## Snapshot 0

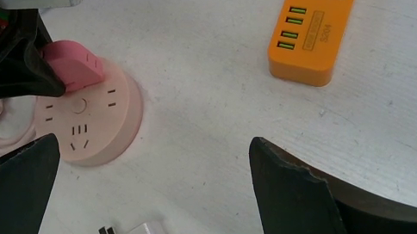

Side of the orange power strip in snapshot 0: right.
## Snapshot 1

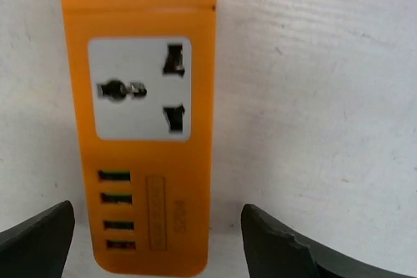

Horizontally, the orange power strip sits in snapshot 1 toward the left.
